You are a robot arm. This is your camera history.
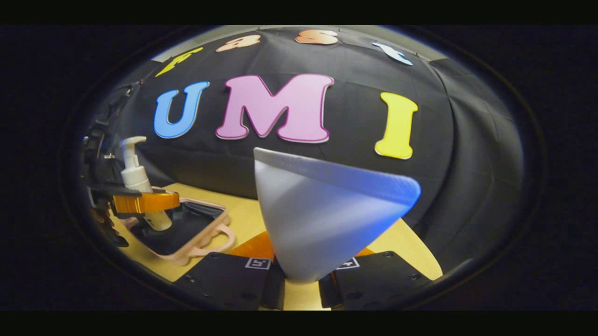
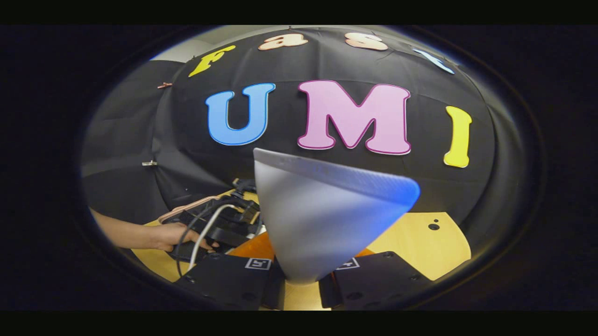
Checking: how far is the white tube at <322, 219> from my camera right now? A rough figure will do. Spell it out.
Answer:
Five centimetres.
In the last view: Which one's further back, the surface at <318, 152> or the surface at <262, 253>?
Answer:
The surface at <318, 152>.
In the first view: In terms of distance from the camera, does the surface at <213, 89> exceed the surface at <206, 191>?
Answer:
No.
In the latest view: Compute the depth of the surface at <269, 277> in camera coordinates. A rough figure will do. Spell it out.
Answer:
Five centimetres.
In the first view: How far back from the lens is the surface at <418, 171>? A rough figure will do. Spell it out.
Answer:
Forty-three centimetres.
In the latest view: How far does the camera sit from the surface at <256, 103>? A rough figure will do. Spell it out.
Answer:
Forty-seven centimetres.
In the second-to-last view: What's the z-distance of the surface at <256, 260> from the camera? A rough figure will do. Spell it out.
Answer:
Seven centimetres.
